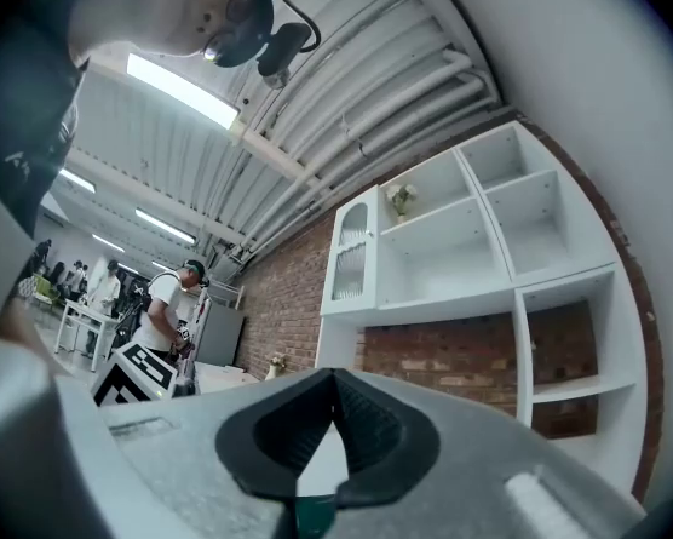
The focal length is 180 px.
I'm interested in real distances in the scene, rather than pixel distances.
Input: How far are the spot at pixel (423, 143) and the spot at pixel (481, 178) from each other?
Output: 735 millimetres
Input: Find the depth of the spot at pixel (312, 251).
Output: 1817 millimetres
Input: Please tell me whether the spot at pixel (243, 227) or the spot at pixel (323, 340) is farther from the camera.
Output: the spot at pixel (243, 227)
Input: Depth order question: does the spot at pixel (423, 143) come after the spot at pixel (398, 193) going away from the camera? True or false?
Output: true
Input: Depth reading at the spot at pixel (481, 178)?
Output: 685 millimetres
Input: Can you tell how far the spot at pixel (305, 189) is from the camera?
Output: 1901 millimetres
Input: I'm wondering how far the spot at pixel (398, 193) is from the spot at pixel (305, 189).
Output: 1376 millimetres
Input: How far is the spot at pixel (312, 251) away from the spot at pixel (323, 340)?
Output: 1178 millimetres
